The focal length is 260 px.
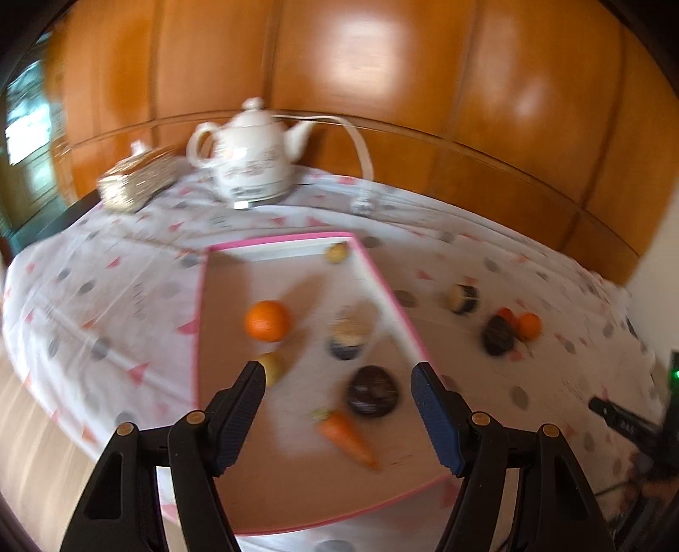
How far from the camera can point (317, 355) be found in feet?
0.773

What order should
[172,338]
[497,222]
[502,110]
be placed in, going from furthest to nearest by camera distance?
[497,222], [502,110], [172,338]

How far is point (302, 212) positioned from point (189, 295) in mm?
221

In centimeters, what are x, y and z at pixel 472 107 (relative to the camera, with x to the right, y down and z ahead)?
(26.2, -36.6, 35.5)

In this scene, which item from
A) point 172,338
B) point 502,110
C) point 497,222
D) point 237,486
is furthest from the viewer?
point 497,222

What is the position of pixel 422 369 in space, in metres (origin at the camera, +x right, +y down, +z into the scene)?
(0.037, 0.031, 0.106)

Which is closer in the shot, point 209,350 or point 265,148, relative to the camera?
point 209,350

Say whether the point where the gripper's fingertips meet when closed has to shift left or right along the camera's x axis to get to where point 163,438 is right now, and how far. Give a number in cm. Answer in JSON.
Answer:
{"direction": "left", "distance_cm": 5.7}

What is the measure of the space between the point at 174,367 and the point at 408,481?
0.737 ft

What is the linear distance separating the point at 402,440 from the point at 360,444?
41 millimetres

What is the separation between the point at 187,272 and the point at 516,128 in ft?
2.085

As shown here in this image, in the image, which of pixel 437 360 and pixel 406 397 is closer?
pixel 406 397

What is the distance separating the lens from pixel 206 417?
0.071m

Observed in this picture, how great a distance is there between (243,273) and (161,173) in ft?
1.342

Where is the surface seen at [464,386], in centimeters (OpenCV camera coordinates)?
(13.0, 9.1, 23.1)

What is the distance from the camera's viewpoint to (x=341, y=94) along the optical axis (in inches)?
15.85

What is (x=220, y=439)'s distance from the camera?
6.4cm

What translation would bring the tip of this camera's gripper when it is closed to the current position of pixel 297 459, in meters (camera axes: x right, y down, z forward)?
(-0.029, 0.087, 0.035)

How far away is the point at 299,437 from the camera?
0.178 meters

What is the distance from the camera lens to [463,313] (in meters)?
0.307

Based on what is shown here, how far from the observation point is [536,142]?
1.147 feet

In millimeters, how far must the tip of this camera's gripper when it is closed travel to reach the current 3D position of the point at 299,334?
124

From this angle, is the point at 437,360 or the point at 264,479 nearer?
the point at 264,479

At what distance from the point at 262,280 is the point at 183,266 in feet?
0.397

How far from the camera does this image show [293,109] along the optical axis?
0.442 m

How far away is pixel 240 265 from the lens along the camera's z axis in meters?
0.311

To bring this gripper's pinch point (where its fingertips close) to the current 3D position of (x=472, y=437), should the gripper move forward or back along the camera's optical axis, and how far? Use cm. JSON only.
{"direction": "back", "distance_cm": 6.4}
